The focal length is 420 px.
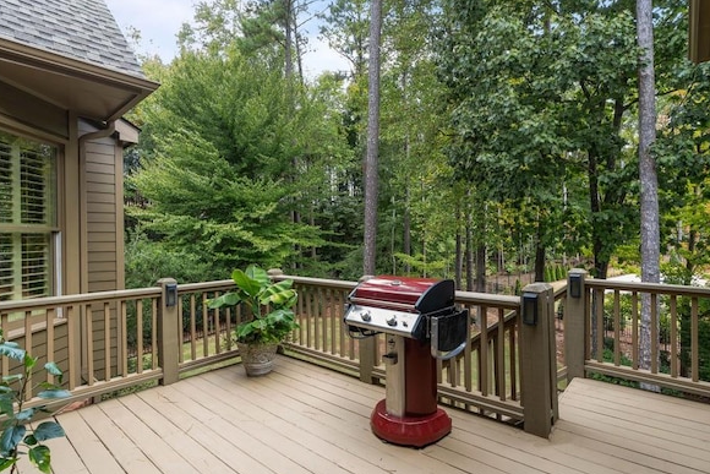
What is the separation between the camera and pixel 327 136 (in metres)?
11.6

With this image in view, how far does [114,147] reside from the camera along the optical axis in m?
5.28

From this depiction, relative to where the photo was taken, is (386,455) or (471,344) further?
(471,344)

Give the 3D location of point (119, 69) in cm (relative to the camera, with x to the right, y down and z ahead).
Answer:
(-204, -145, 364)

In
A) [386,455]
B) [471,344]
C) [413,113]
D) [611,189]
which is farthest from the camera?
[413,113]

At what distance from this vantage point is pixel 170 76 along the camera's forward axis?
9.80 meters

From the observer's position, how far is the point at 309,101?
9.98m

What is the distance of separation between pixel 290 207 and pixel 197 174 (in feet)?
7.08

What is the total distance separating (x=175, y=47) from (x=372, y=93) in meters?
12.6

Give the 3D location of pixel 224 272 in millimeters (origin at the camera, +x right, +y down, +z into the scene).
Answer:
(-2746, 748, 8794)

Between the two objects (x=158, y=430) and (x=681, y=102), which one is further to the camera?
(x=681, y=102)

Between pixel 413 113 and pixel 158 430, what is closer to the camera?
pixel 158 430

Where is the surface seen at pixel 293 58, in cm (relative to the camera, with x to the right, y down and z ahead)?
(-205, -595, 1391)

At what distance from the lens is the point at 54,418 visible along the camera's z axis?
2.96 m

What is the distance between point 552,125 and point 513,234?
254 cm

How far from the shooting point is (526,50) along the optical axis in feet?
19.4

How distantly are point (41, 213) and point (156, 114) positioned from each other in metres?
6.39

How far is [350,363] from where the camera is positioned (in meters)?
3.76

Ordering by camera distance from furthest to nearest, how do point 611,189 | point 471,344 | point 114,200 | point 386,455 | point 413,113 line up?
point 413,113 > point 611,189 > point 114,200 > point 471,344 > point 386,455

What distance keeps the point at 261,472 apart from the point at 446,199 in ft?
23.2

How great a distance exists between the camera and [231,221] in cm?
896

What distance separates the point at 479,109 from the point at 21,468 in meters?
6.37

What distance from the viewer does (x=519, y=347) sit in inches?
105
